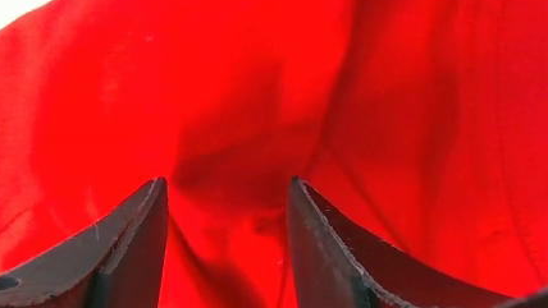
The lateral correction needed for the red cloth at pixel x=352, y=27 is to the right.
The gripper's remaining advance to be level with the red cloth is 2.5 cm.
